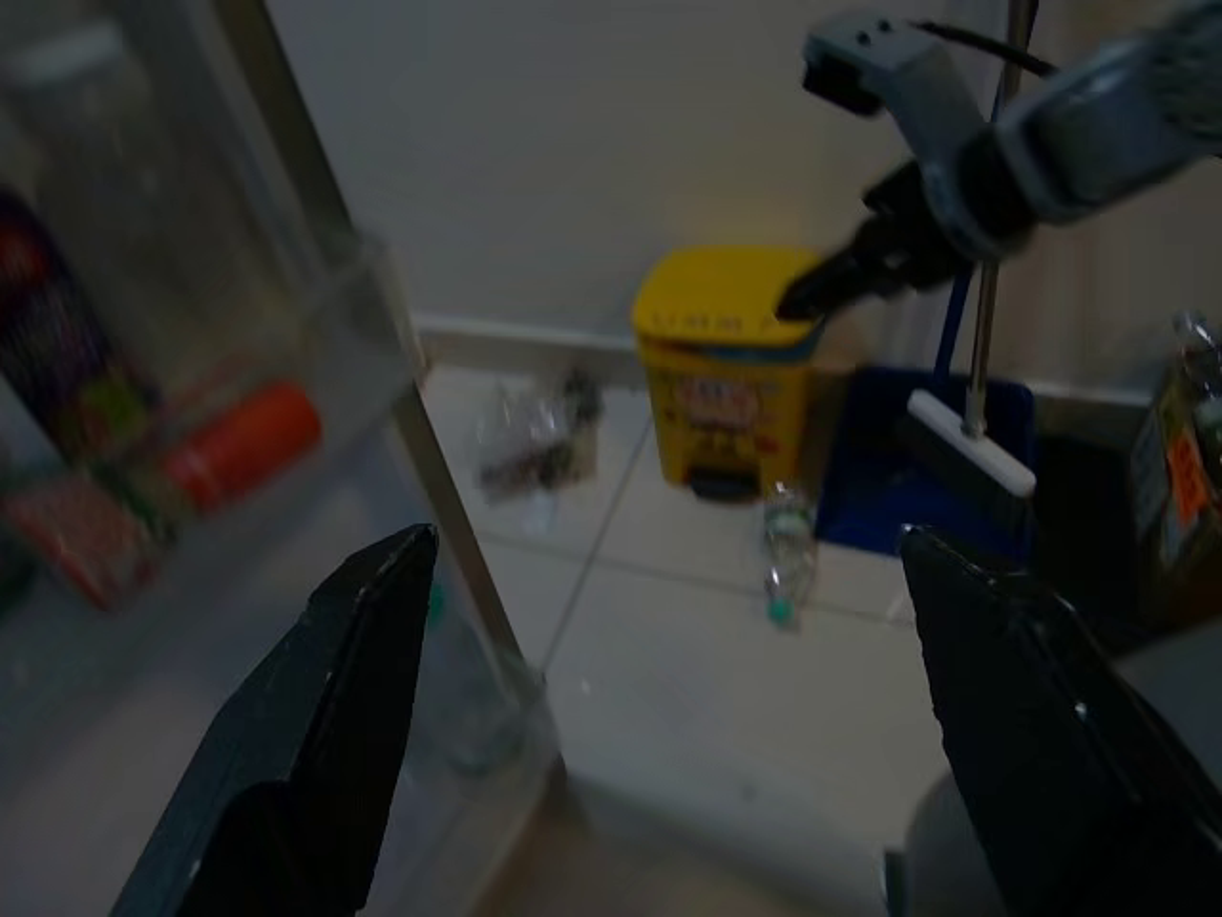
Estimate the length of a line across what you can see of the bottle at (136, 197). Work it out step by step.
Actual size ~ 5.7 cm
Endpoints: (59, 242), (215, 152)
Size in the image = sqrt((215 - 59)**2 + (242 - 152)**2) = 180 px
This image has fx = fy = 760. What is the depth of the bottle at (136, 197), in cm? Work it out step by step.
Distance from the camera = focal length * actual size / size in the image = 760 * 5.7 / 180 = 24.1 cm
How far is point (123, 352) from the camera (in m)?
0.26
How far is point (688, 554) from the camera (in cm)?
103.9
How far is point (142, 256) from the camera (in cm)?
24.7
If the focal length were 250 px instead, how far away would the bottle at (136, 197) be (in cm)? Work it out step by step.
Distance from the camera = focal length * actual size / size in the image = 250 * 5.7 / 180 = 7.9 cm
